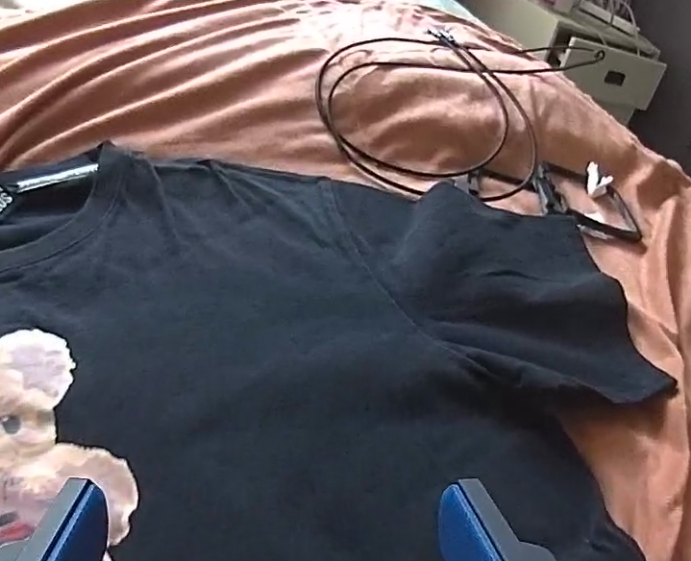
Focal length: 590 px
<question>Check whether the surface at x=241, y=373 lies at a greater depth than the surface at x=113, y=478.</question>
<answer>Yes.</answer>
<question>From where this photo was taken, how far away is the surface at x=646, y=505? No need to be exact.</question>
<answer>Approximately 0.28 meters.</answer>
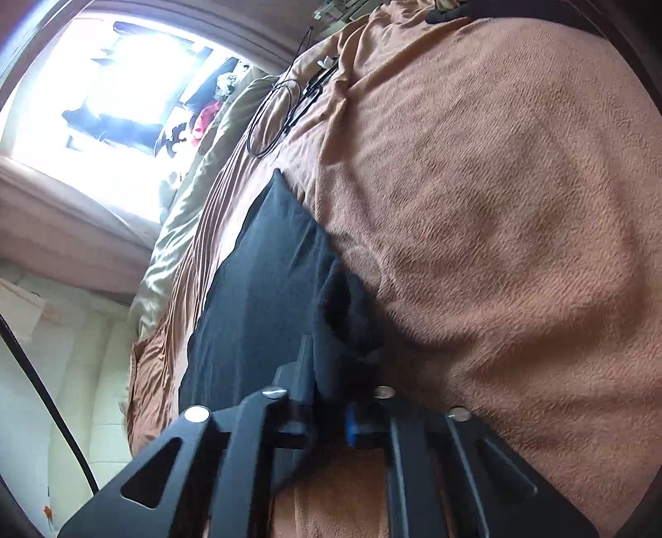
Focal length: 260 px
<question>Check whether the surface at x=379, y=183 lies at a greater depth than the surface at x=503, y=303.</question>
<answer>Yes.</answer>
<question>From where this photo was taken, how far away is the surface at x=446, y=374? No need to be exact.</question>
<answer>Approximately 0.10 meters.</answer>
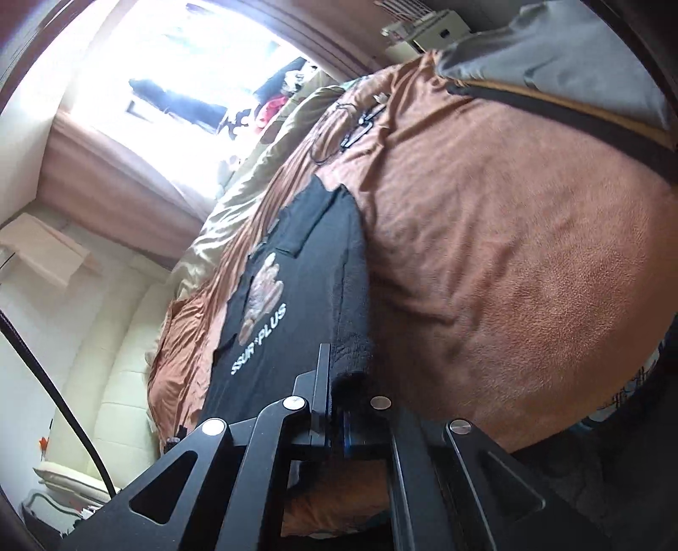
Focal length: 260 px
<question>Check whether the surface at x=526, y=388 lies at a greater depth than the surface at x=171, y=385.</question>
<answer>No.</answer>
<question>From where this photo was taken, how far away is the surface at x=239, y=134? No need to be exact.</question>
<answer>Approximately 1.86 meters.</answer>
